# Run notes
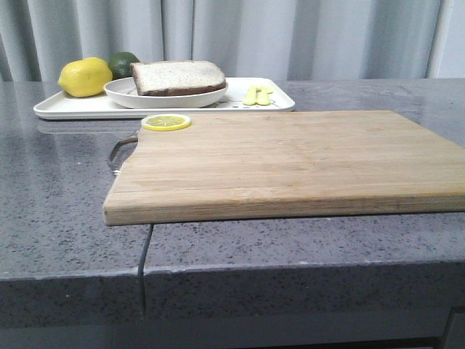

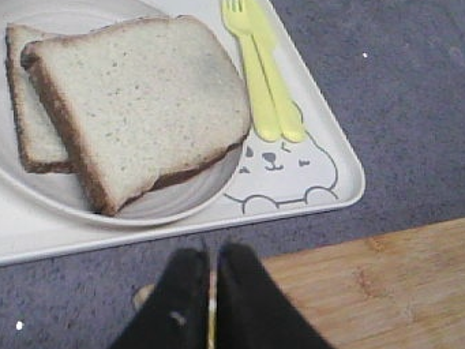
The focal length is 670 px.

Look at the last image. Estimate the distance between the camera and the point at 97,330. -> 363 mm.
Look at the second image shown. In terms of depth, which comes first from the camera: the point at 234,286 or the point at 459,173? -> The point at 234,286.
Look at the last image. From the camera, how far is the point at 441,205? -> 554 mm.
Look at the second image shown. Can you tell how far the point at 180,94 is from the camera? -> 416 mm.
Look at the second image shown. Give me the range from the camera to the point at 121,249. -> 396 mm.
